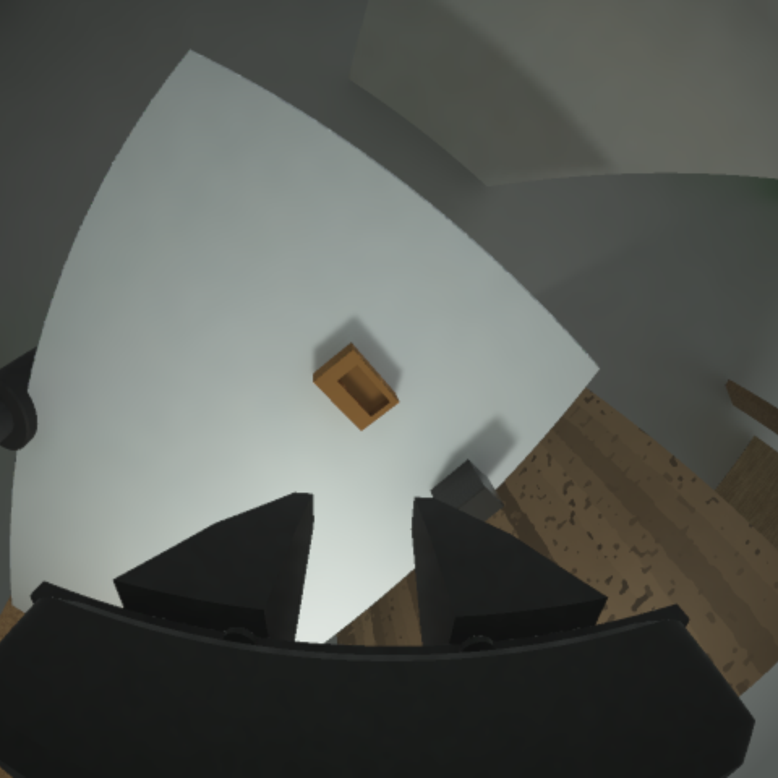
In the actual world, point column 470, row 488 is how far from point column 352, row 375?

164mm.

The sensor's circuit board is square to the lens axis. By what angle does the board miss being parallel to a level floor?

26°.

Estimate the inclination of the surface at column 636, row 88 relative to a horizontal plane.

90°.

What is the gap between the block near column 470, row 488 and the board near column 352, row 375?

116mm.

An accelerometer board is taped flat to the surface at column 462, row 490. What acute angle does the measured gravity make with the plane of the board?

1°.

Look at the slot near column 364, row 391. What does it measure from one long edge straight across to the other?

22mm.

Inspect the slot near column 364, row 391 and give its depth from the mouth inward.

11mm.

